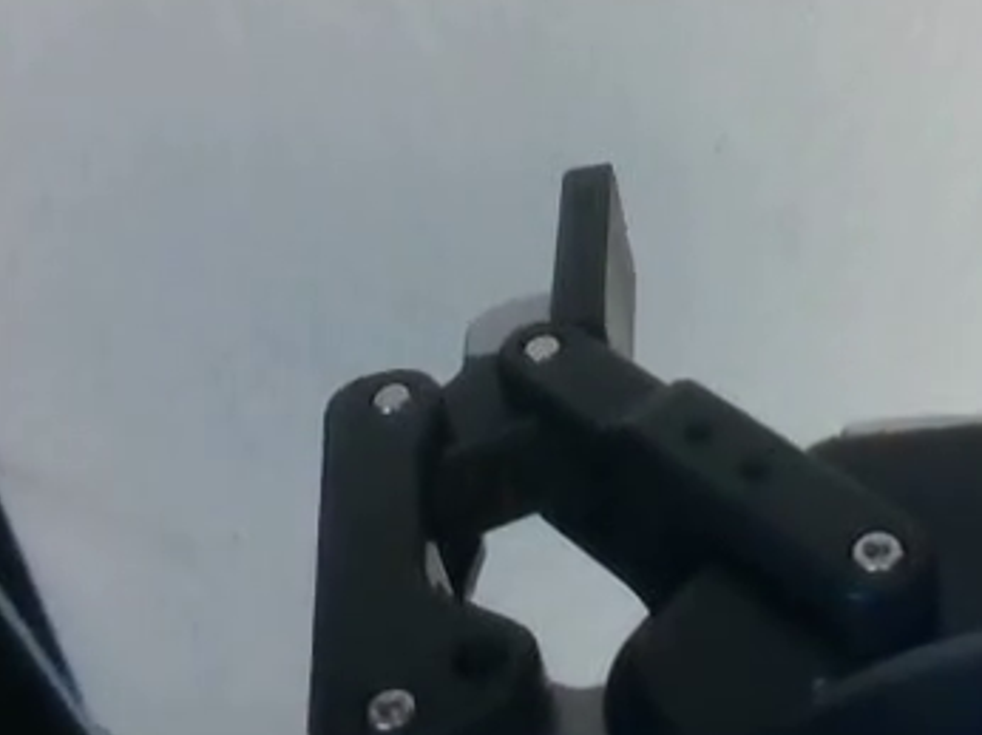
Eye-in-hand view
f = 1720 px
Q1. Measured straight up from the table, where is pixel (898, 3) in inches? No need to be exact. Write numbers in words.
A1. zero inches

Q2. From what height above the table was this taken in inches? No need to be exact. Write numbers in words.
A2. seventeen inches

